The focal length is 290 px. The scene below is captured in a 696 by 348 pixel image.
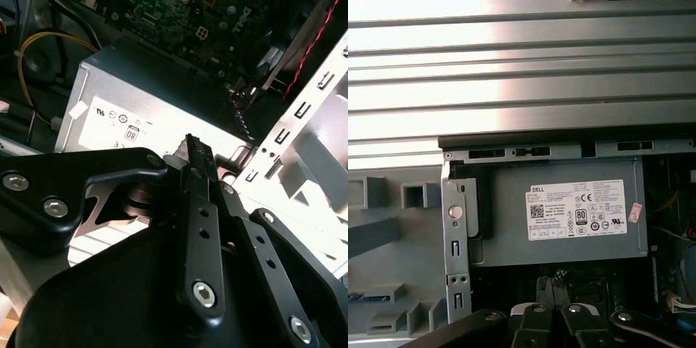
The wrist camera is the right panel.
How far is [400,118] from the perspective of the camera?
389 mm

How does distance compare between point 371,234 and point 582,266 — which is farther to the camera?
point 582,266

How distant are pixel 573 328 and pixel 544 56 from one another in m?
0.365

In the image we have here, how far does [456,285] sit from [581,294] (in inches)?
7.90

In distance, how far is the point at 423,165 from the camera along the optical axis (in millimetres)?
385

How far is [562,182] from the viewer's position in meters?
0.223

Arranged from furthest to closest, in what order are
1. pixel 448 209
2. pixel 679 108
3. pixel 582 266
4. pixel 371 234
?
pixel 679 108
pixel 582 266
pixel 371 234
pixel 448 209

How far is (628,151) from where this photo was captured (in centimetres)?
21.3

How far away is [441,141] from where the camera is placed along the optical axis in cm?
21.1

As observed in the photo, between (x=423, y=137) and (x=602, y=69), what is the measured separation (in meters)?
0.257

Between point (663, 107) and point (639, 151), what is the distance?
211 mm

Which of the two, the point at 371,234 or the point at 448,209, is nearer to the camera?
the point at 448,209

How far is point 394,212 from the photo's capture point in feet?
1.238

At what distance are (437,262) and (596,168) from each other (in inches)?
10.03

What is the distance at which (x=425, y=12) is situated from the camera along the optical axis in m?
0.394

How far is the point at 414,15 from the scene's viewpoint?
394 mm

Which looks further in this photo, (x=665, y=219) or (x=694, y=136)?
(x=665, y=219)

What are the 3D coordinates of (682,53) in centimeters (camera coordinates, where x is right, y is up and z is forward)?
(22.0, 16.6, 38.5)

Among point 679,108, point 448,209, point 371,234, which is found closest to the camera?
point 448,209

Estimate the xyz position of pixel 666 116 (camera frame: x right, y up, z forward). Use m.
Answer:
(0.195, 0.077, 0.380)

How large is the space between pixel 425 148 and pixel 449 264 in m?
0.217

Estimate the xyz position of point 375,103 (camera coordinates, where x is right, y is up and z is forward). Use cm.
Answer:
(-19.5, 9.4, 39.0)

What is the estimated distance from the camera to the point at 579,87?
38.6cm
